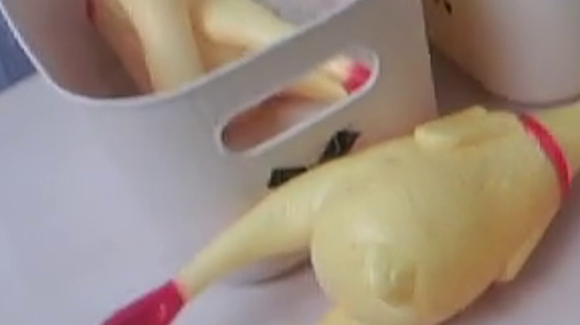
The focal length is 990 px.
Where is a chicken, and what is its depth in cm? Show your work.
Position in the image: (425, 219)
Edge pixels: (402, 138), (476, 300)
Apparent span = sqrt((476 - 402)**2 + (300 - 138)**2) = 178 px
Physical span ~ 8.0 cm
Distance = focal length * physical span / apparent span = 990 * 8.0 / 178 = 44.5 cm
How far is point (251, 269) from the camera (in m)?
0.50
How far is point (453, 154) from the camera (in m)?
0.45
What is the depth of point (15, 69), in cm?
84.0
